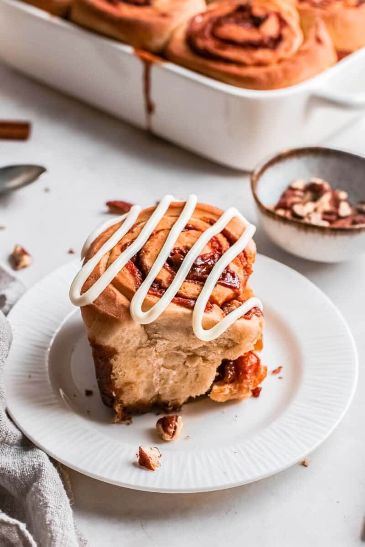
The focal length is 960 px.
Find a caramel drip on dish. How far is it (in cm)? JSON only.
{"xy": [147, 81], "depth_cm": 63.3}
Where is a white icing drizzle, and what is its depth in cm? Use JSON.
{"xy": [159, 265], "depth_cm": 44.9}
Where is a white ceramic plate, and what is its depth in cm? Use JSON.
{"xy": [206, 422], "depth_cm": 45.9}
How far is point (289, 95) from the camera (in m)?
0.585
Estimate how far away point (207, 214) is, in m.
0.490
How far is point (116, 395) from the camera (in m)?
0.460
